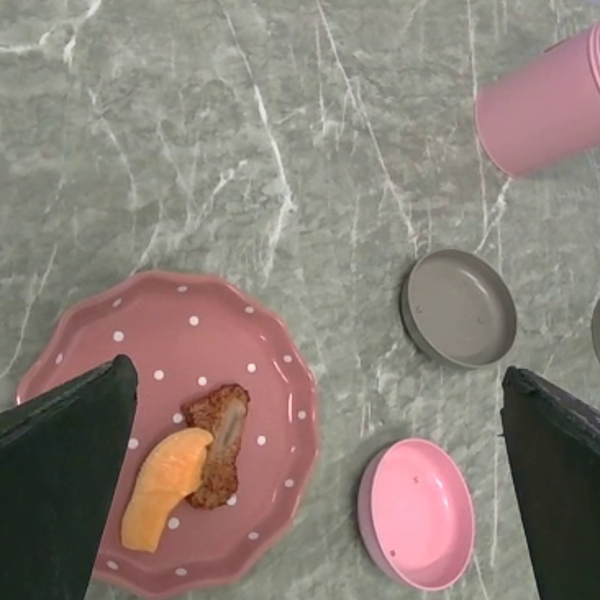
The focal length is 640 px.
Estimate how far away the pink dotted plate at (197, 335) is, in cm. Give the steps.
Actual size ~ 19.5 cm
Opposite edges: (120, 284), (245, 573)
Size in the image = sqrt((245 - 120)**2 + (573 - 284)**2) = 315 px
Distance = focal length * actual size / size in the image = 640 * 19.5 / 315 = 39.6 cm
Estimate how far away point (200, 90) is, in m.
0.473
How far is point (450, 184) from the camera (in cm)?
62.2
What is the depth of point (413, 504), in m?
0.511
